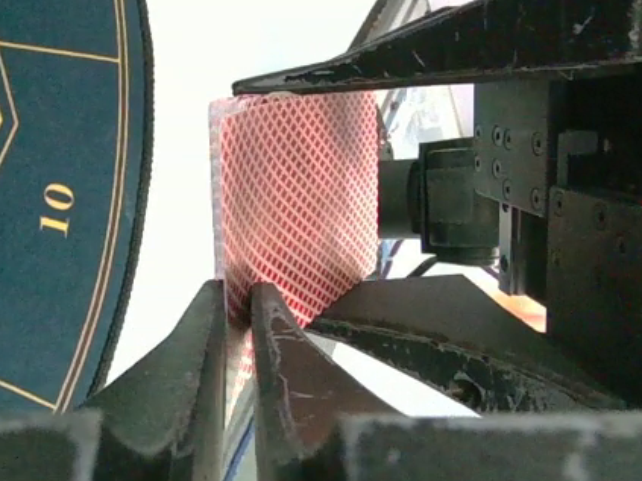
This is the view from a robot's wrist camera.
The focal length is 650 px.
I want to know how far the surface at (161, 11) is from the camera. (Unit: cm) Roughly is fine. 35
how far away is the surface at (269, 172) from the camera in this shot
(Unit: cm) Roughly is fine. 16
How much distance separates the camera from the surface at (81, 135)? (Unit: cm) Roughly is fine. 29
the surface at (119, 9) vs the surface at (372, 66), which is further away surface at (119, 9)
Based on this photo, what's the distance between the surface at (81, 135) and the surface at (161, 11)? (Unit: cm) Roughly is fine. 10
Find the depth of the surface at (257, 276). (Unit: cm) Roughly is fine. 16
